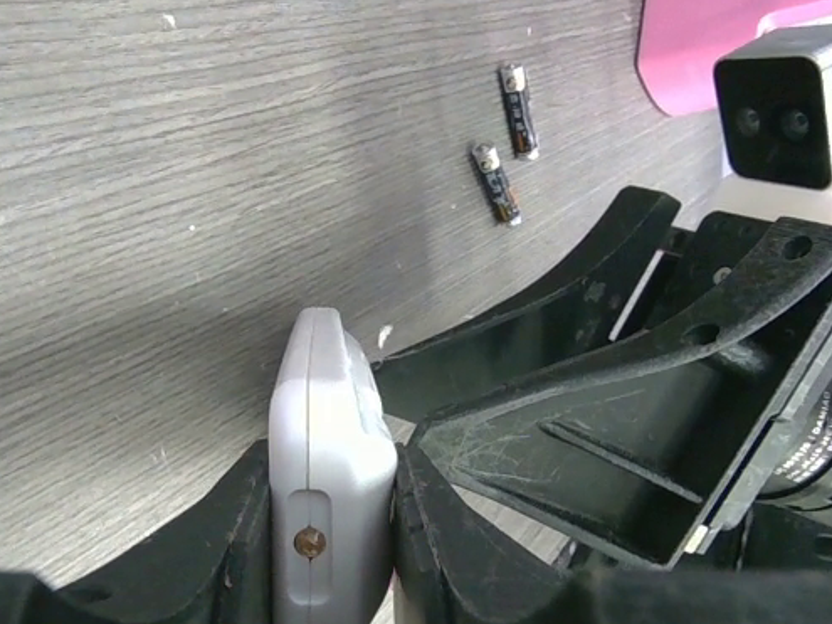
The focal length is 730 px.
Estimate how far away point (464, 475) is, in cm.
18.8
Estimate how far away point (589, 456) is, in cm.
19.6
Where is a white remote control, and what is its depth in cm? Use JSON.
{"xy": [331, 443], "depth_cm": 11.1}
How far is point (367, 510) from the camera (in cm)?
11.3
